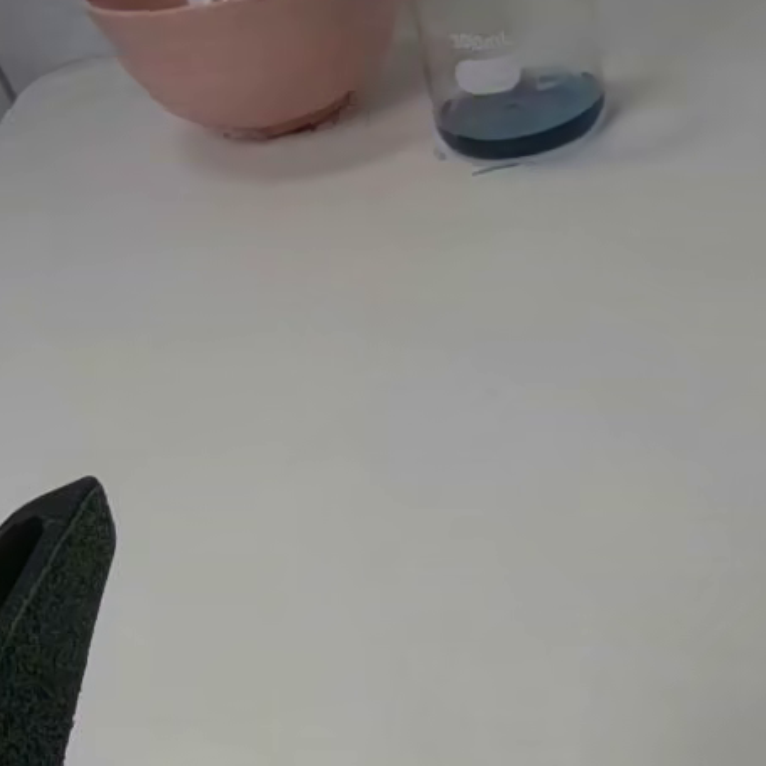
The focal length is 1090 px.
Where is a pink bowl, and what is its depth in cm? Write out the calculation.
Position in the image: (251, 62)
Edges: (111, 42), (388, 42)
Size in the image = 388 - 111 = 277 px
Actual size ≈ 12.2 cm
Depth = focal length · actual size / size in the image = 1090 · 12.2 / 277 = 48.0 cm
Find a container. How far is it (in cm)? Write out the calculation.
Position in the image: (506, 4)
Edges: (424, 57), (598, 41)
Size in the image = √((598 - 424)² + (57 - 41)²) = 175 px
Actual size ≈ 7.0 cm
Depth = focal length · actual size / size in the image = 1090 · 7.0 / 175 = 43.6 cm
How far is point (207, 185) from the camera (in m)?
0.49
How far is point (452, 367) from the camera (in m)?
0.36
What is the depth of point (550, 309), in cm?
37.3
